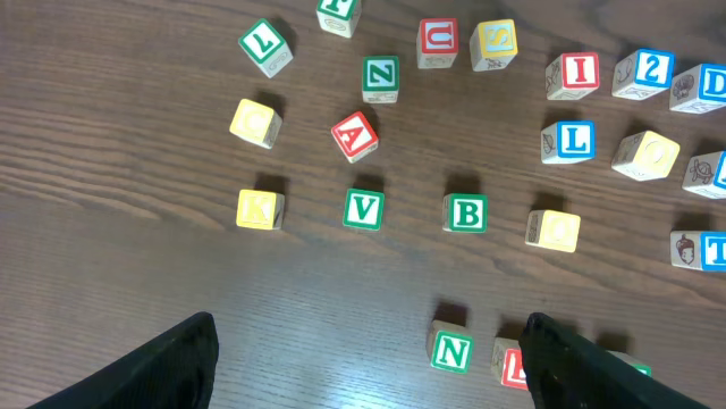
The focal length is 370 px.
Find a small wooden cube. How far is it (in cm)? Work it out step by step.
Location: (647, 155)
Opposite edges: (635, 178), (656, 134)
Size in pixels = sqrt((656 - 635)**2 + (178 - 134)**2) = 49 px
Physical size ~ 3.8 cm
Distance from the camera = focal length * physical size / size in pixels = 370 * 3.8 / 49 = 28.7 cm
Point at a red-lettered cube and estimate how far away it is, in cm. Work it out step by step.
Location: (354, 134)
Opposite edges: (345, 120), (367, 155)
Size in pixels = sqrt((367 - 345)**2 + (155 - 120)**2) = 41 px
Physical size ~ 3.3 cm
Distance from the camera = focal length * physical size / size in pixels = 370 * 3.3 / 41 = 29.8 cm
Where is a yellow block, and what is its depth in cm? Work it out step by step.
Location: (497, 33)
Opposite edges: (479, 41), (515, 36)
Size in pixels = sqrt((515 - 479)**2 + (41 - 36)**2) = 36 px
Physical size ~ 3.0 cm
Distance from the camera = focal length * physical size / size in pixels = 370 * 3.0 / 36 = 30.8 cm
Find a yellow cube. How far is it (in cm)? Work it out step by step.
Location: (553, 226)
Opposite edges: (549, 248), (555, 212)
Size in pixels = sqrt((555 - 549)**2 + (248 - 212)**2) = 36 px
Physical size ~ 2.9 cm
Distance from the camera = focal length * physical size / size in pixels = 370 * 2.9 / 36 = 29.8 cm
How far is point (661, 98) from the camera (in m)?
0.32
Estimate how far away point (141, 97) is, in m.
0.34
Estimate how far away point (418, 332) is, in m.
0.32
